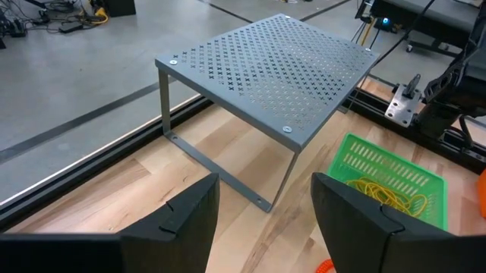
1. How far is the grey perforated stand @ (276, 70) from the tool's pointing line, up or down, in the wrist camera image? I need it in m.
up 0.029
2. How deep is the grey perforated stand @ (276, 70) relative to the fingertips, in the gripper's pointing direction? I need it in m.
0.244
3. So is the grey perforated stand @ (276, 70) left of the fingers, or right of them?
right
